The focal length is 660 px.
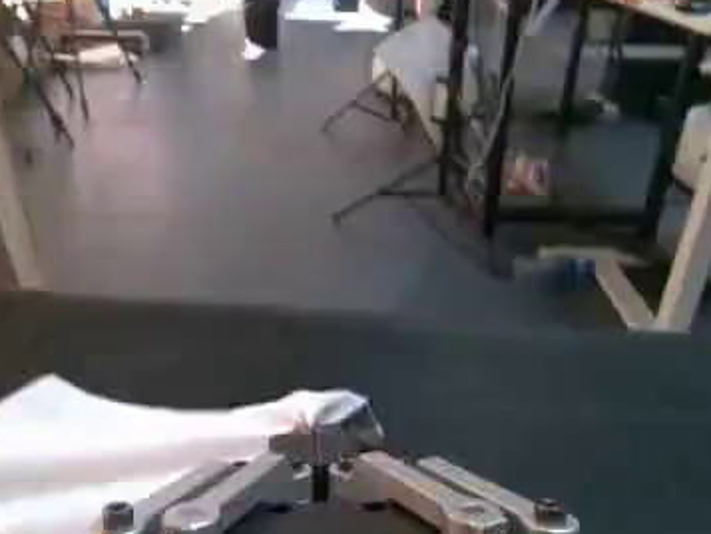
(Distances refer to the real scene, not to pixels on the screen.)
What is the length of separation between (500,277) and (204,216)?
1.120 m

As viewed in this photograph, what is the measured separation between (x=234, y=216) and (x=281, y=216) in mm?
182

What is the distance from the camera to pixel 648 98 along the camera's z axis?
11.940ft

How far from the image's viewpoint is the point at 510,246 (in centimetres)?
221.1

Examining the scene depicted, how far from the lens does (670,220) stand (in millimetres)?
2377

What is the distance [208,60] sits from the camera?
186.85 inches

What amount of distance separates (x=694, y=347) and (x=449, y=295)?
1.575 m

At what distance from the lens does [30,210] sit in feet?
8.234

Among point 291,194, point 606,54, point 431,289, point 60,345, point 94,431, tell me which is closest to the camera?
point 94,431

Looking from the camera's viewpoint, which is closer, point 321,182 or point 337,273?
point 337,273

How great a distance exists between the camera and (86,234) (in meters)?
2.342

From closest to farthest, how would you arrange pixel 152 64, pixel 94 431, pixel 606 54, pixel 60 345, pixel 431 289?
pixel 94 431 < pixel 60 345 < pixel 431 289 < pixel 606 54 < pixel 152 64

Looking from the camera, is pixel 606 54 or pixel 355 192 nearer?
pixel 355 192

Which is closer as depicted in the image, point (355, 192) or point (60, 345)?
point (60, 345)

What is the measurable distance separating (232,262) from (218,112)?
1754 millimetres

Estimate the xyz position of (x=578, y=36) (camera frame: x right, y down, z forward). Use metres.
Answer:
(0.979, -1.020, 3.077)

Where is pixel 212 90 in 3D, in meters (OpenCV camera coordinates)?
(-0.895, -1.088, 4.040)

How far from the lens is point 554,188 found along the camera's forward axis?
266.3 centimetres

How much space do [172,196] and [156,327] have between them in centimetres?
236.8

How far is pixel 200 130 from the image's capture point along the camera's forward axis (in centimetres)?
337.1

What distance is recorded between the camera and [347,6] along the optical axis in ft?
22.066

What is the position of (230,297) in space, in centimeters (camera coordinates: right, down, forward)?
(-38.1, 9.3, 195.7)

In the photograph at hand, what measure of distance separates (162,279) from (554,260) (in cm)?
120.7
